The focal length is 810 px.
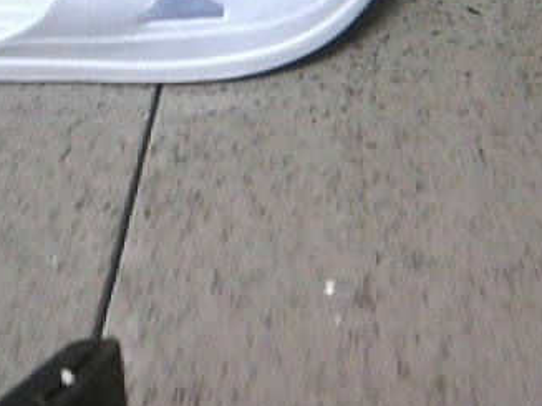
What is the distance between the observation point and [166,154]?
12.12 inches

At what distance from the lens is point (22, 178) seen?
31.1cm

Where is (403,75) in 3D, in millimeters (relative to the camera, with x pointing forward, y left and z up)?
(314, -52, 50)

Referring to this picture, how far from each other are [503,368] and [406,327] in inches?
1.26

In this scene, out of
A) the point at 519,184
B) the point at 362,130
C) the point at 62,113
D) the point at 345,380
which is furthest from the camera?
the point at 62,113

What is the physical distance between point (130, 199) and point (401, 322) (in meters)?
0.108

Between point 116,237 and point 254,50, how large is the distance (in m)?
0.087

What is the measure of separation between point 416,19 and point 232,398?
0.554 ft

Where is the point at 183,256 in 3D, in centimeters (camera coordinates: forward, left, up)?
(28.5, 3.0, -1.8)

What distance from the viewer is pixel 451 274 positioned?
26.7 centimetres

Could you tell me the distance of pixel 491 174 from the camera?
0.285 meters

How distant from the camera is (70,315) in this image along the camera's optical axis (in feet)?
0.915

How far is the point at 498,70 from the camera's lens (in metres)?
0.309

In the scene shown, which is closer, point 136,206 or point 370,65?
point 136,206

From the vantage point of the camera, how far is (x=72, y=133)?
31.9 centimetres

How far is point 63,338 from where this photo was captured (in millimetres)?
275

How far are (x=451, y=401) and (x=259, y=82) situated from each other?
5.67 inches

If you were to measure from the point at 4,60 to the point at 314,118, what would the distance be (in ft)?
0.400

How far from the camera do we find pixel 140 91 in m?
0.326

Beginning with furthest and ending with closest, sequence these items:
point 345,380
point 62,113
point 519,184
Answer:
point 62,113 → point 519,184 → point 345,380

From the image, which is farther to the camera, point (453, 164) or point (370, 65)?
point (370, 65)

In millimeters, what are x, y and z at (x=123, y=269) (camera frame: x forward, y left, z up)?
(285, 50, -22)

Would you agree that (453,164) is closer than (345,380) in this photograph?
No
